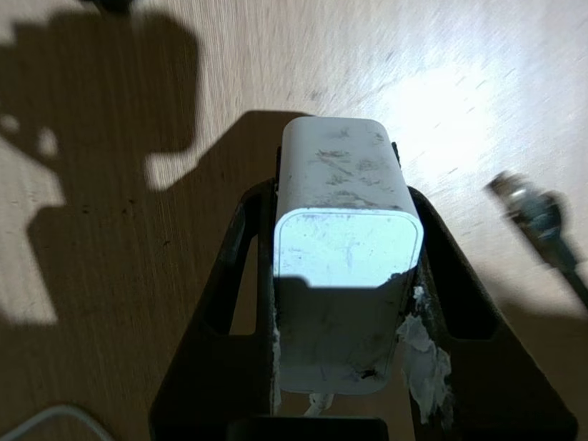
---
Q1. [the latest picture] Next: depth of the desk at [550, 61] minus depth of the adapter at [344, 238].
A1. 6.9 centimetres

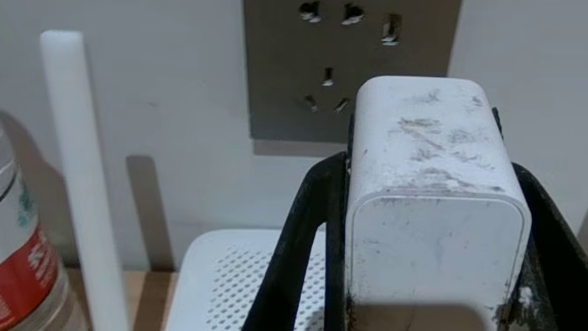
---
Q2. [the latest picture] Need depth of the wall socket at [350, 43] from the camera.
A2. 24.2 centimetres

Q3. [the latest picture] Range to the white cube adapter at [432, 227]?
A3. 9.6 centimetres

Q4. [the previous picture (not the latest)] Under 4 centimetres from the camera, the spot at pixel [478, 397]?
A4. no

